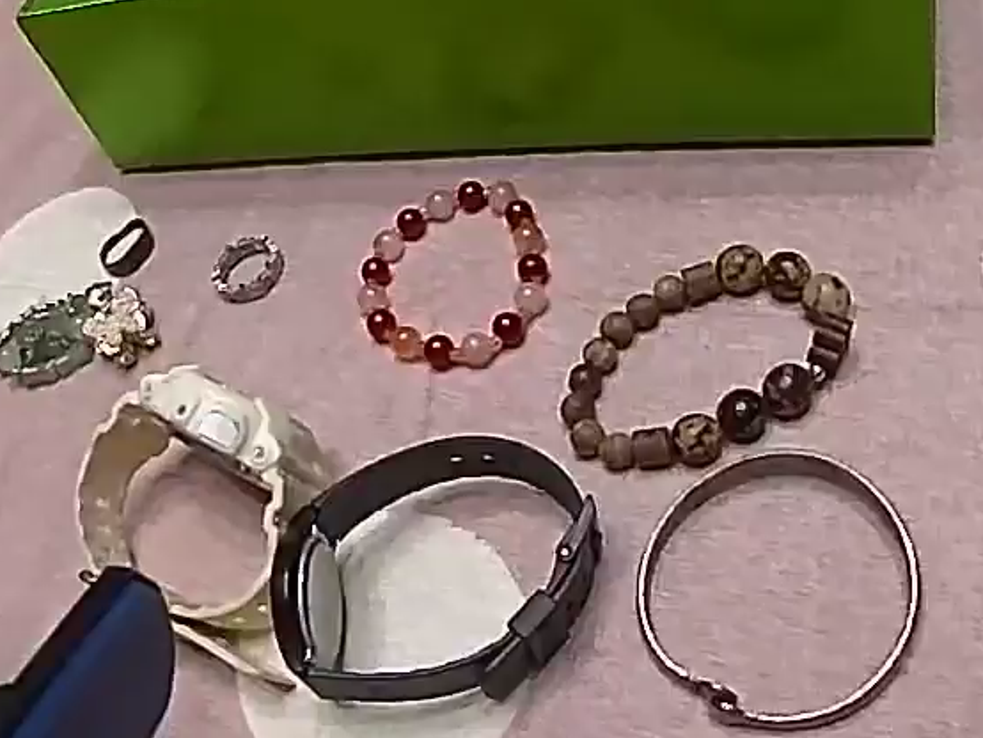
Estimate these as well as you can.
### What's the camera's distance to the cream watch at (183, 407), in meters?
0.23 m

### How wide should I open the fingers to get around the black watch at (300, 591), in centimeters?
7 cm

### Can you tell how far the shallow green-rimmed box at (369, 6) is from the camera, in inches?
11 in

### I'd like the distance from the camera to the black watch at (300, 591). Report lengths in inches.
8 in

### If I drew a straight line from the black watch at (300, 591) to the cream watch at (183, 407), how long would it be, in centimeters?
5 cm

